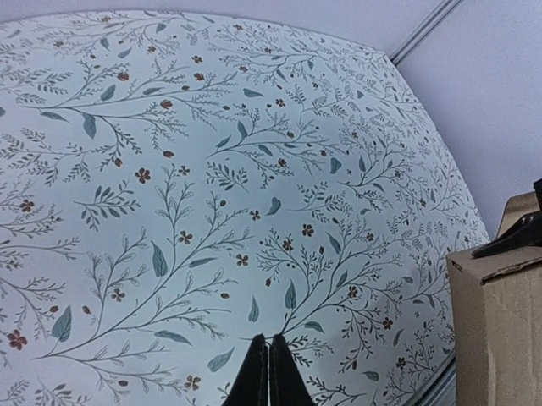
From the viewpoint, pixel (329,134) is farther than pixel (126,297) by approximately 8 inches.
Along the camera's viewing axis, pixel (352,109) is 20 inches out.
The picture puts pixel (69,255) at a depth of 9 inches.
